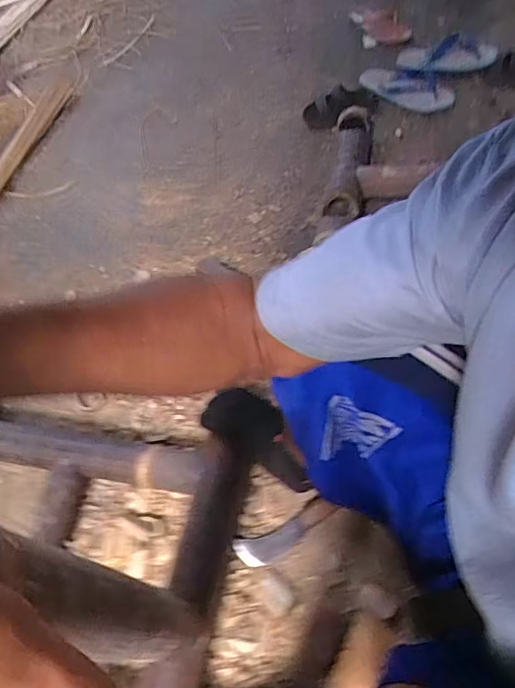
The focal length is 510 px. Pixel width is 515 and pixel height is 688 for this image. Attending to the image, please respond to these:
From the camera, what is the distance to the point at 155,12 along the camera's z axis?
1685 mm

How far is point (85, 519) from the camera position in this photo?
2.776 feet

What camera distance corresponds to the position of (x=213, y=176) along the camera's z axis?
125.2 centimetres

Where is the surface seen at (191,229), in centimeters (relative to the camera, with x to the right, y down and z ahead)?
(-15.4, -26.6, 118.3)

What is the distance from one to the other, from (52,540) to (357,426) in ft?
1.937

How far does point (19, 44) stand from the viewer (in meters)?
1.659

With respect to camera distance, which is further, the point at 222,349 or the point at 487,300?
the point at 222,349

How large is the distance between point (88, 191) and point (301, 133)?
0.558 meters

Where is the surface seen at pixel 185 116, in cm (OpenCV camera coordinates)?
(-19.8, -62.4, 139.0)

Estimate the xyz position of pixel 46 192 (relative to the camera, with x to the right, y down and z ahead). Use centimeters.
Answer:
(-54.8, -39.3, 131.9)

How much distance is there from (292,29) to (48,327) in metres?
1.523

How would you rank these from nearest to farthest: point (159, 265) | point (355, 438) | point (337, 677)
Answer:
1. point (355, 438)
2. point (337, 677)
3. point (159, 265)

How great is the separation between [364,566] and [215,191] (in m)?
0.879

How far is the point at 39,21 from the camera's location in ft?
5.569

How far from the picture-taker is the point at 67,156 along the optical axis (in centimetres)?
143.2

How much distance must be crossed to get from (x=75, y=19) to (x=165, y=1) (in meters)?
0.309

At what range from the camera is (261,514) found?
0.819 m

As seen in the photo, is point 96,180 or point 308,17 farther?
point 308,17

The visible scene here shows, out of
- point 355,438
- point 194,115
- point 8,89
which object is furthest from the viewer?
point 8,89

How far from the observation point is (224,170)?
1260 mm

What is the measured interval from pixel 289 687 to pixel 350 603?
135mm

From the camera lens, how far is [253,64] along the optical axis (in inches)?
56.38

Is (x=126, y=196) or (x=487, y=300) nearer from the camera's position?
(x=487, y=300)
